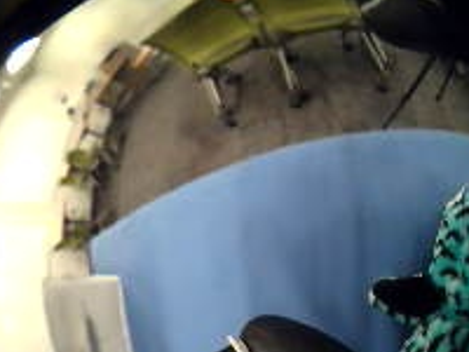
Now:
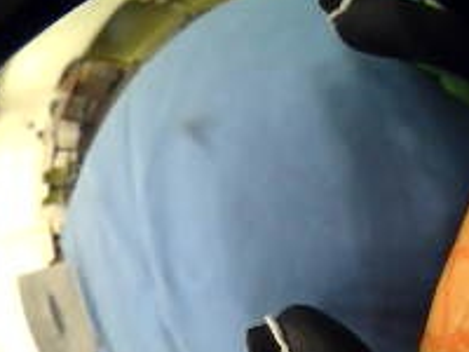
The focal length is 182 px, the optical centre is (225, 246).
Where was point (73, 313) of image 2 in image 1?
[115, 340]
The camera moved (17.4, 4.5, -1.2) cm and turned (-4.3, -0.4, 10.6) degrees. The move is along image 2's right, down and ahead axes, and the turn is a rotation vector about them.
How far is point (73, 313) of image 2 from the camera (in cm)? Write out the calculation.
In image 1: (115, 340)
Lens distortion: too large to triangulate
Estimated depth ≈ 33.0 cm
